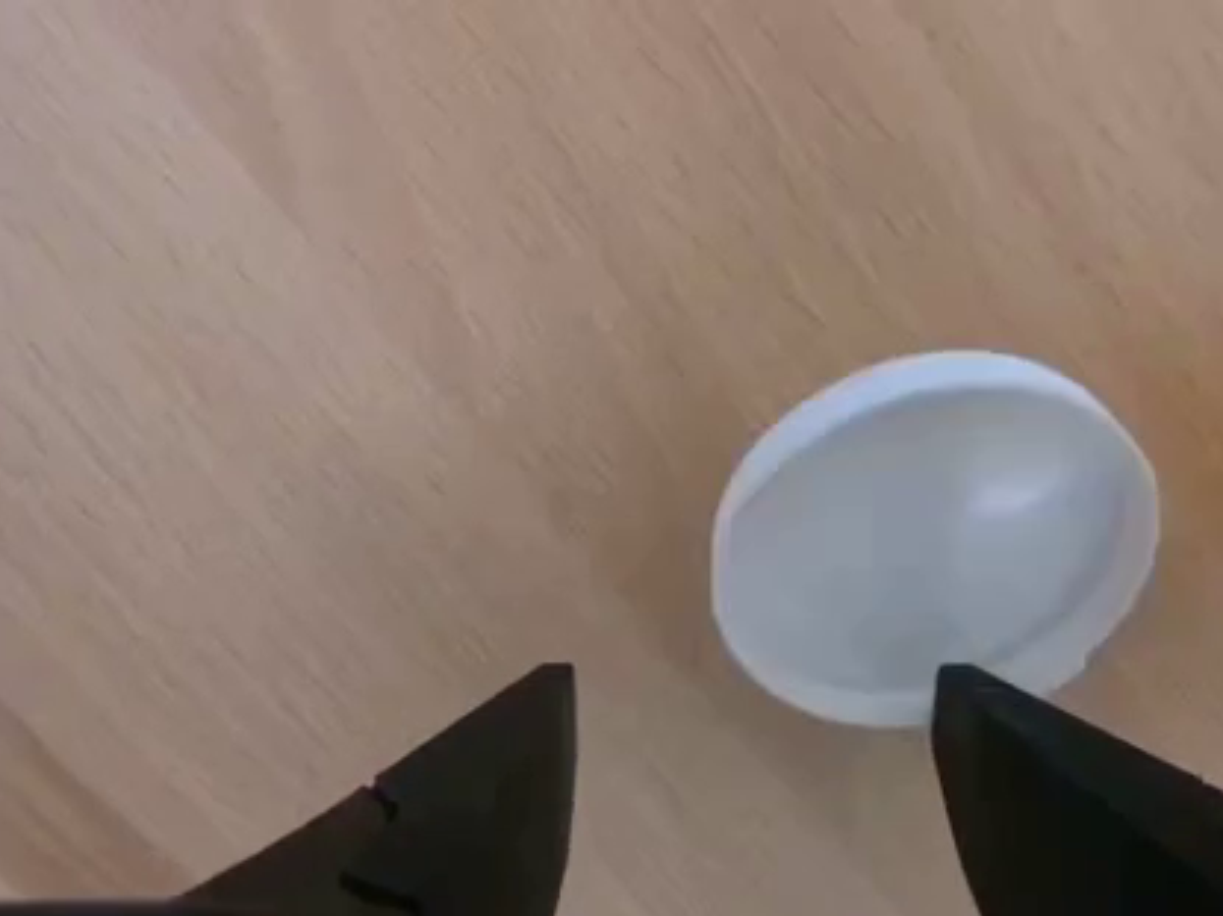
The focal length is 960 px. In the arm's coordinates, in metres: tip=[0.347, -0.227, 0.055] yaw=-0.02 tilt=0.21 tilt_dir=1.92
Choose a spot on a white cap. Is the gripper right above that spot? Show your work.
White cap: at (935, 513)
Where the gripper would land: (765, 698)
Offset right in the image ~ 0.017 m
Offset up in the image ~ 0.022 m
Image right, in the arm's axes = (cos(yaw), sin(yaw)) = (cos(-0.02), sin(-0.02)) = (1.000, -0.020)
Image up, in the arm's axes = (-sin(yaw), cos(yaw)) = (0.020, 1.000)
Move = offset right * image right + offset up * image up = 0.017 * (1.000, -0.020) + 0.022 * (0.020, 1.000) = (0.017, 0.022) m
New position = tip + move = (0.347, -0.227) + (0.017, 0.022) = (0.364, -0.205) m
Length of the move = sqrt(0.017**2 + 0.022**2) = 0.028 m
Lined up (within 0.02 m)? 0.028 >= 0.02, so no
